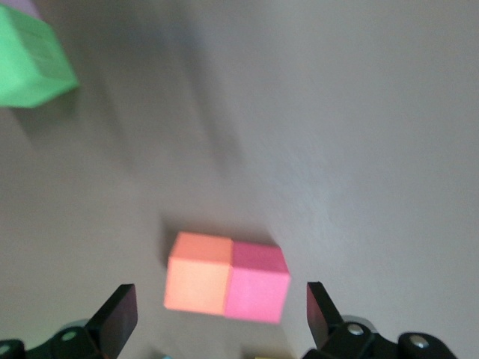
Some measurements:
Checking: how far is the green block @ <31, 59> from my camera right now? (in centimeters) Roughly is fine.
The camera is 24 cm from the green block @ <31, 59>.
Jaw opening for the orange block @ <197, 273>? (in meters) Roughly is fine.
0.06 m wide.
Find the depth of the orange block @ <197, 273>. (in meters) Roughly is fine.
Approximately 0.29 m.
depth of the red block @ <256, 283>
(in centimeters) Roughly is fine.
About 29 cm.
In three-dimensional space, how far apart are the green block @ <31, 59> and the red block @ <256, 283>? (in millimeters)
They're about 287 mm apart.
